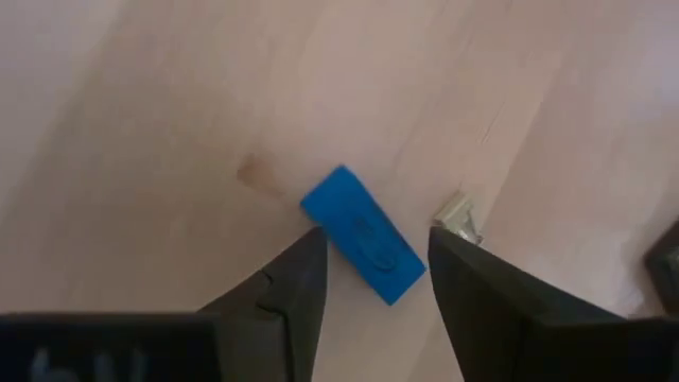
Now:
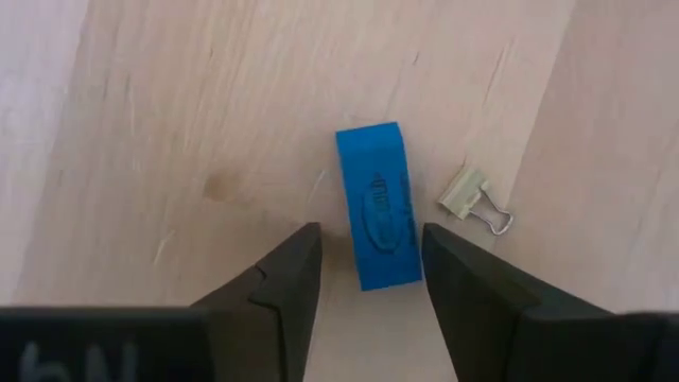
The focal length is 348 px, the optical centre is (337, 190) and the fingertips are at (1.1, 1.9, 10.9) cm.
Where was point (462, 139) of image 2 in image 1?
[462, 166]
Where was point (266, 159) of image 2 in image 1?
[297, 164]
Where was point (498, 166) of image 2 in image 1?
[482, 197]
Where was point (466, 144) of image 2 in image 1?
[464, 171]
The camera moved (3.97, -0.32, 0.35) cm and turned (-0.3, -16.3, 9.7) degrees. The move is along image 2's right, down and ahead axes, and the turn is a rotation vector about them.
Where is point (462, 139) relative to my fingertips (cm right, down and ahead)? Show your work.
Match in image 1: (462, 166)
Lens distortion: small
Corrected for the turn = (462, 166) rotated by (0.3, 16.3, -9.7) degrees = (582, 127)
Disparity in x = 582 - 462 = 120 px
Pixels from centre = 582 - 337 = 245 px
Depth = (focal length * move right - pixels from centre * move ahead) / disparity = (348 * 3.97 - 245 * 0.35) / 120 = (1381.56 - 85.75) / 120 = 1295.81 / 120 = 10.8 cm
Right of the camera = (x - centre x) * depth / focal length = (462 - 337) * 10.8 / 348 = 3.9 cm
Down from the camera = (y - centre y) * depth / focal length = (139 - 190) * 10.8 / 348 = -1.6 cm
Offset = (right, down, depth) - fingertips = (3.9, -1.6, 10.8) - (1.1, 1.9, 10.9) = (2.8, -3.5, -0.1) cm
If I closed now, would that point be between the fingertips? no
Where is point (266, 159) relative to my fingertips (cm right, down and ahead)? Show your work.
Match in image 1: (297, 164)
Lens distortion: small
Corrected for the turn = (297, 164) rotated by (0.3, 16.3, -9.7) degrees = (392, 161)
Disparity in x = 392 - 266 = 126 px
Pixels from centre = 392 - 337 = 55 px
Depth = (focal length * move right - pixels from centre * move ahead) / disparity = (348 * 3.97 - 55 * 0.35) / 126 = (1381.56 - 19.25) / 126 = 1362.31 / 126 = 10.8 cm
Right of the camera = (x - centre x) * depth / focal length = (266 - 337) * 10.8 / 348 = -2.2 cm
Down from the camera = (y - centre y) * depth / focal length = (159 - 190) * 10.8 / 348 = -1.0 cm
Offset = (right, down, depth) - fingertips = (-2.2, -1.0, 10.8) - (1.1, 1.9, 10.9) = (-3.3, -2.9, -0.1) cm
If I closed now, would that point be between the fingertips? no
